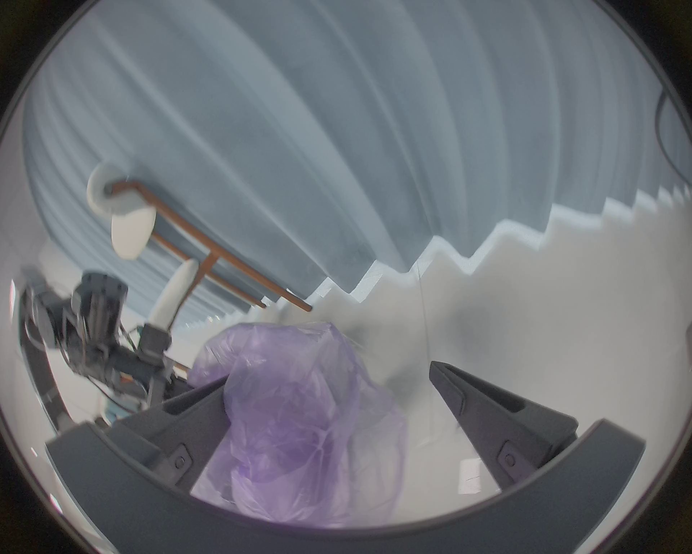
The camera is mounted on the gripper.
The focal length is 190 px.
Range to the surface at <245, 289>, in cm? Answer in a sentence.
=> From the viewpoint of this photo, the surface at <245, 289> is 80.0 centimetres away.
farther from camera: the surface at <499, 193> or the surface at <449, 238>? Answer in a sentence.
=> Between the surface at <449, 238> and the surface at <499, 193>, the one that lies farther from the camera is the surface at <449, 238>.
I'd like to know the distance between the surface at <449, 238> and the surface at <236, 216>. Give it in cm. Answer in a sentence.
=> A string stretched from the surface at <449, 238> to the surface at <236, 216> would measure 58.6 centimetres.
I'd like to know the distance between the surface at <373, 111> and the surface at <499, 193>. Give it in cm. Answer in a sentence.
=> Taking depth into account, the surface at <373, 111> and the surface at <499, 193> are 31.0 centimetres apart.
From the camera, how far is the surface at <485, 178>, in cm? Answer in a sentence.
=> The camera is separated from the surface at <485, 178> by 26.7 centimetres.
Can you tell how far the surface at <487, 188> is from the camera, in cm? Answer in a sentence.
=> The surface at <487, 188> lies at roughly 28.2 centimetres from the camera.
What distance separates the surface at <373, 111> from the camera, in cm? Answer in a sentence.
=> The picture puts the surface at <373, 111> at a depth of 26.2 centimetres.
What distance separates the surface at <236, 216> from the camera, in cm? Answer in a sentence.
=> The z-distance from the camera to the surface at <236, 216> is 45.7 centimetres.
